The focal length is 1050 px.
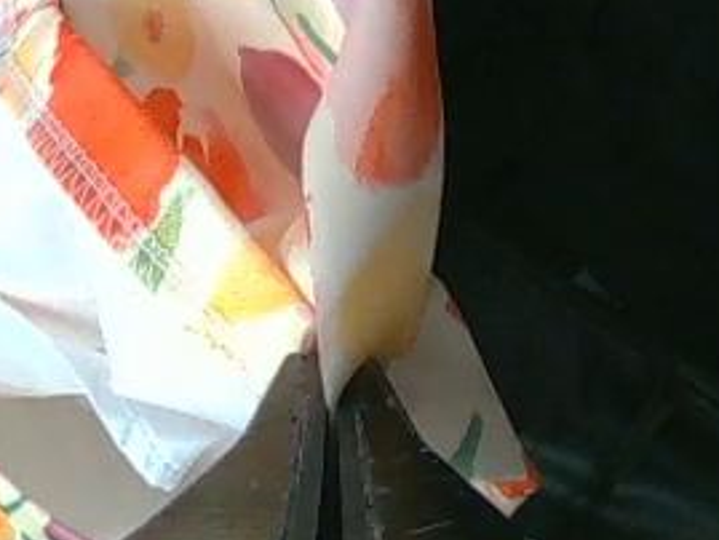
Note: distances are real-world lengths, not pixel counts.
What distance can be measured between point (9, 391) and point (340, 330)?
4.32 inches

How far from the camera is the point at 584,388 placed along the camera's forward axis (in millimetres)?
265

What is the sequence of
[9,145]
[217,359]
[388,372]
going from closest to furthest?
[388,372]
[217,359]
[9,145]

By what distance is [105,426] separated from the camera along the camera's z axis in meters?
0.214

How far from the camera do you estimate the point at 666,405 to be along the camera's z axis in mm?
260

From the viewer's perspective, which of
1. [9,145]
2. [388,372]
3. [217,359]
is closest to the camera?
[388,372]

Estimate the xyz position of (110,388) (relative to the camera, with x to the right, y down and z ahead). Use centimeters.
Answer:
(-4.6, 2.2, 19.2)

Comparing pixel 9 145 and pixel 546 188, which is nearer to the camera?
pixel 9 145

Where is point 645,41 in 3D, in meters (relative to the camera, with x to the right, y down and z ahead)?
(0.074, -0.059, 0.272)

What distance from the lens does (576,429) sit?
10.41 inches

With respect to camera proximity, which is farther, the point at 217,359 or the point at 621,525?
the point at 621,525

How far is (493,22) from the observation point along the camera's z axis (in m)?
0.284

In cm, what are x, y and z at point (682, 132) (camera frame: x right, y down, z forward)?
(8.3, -3.5, 26.9)

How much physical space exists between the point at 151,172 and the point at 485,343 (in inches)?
4.74

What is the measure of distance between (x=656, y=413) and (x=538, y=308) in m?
0.039

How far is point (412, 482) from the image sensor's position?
0.096 meters

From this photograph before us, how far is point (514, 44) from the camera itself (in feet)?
0.929

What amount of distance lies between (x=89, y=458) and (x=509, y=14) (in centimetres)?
15.9

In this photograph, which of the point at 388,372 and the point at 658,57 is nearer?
the point at 388,372

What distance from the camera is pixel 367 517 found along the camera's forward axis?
0.088 m

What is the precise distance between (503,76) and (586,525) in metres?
0.120

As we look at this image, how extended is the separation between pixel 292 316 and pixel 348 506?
0.066 meters

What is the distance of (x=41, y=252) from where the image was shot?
0.645 feet
